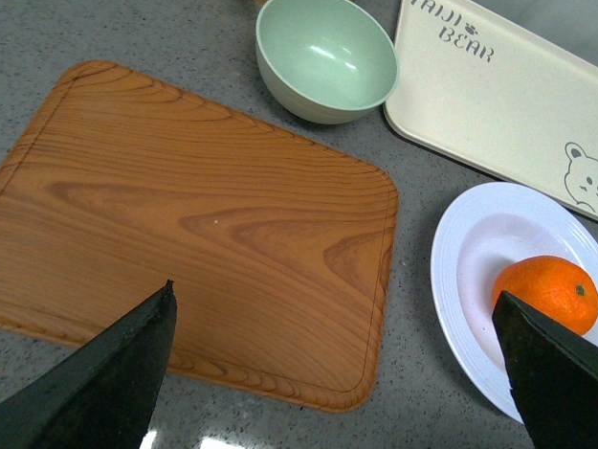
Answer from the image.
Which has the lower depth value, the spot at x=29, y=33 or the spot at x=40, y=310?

spot at x=40, y=310

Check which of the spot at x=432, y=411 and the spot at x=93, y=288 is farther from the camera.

spot at x=432, y=411

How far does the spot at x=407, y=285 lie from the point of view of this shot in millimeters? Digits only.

337

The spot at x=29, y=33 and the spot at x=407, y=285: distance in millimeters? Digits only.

379

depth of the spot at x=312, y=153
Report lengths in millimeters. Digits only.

344

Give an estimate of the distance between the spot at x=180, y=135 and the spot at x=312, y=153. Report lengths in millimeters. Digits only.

114

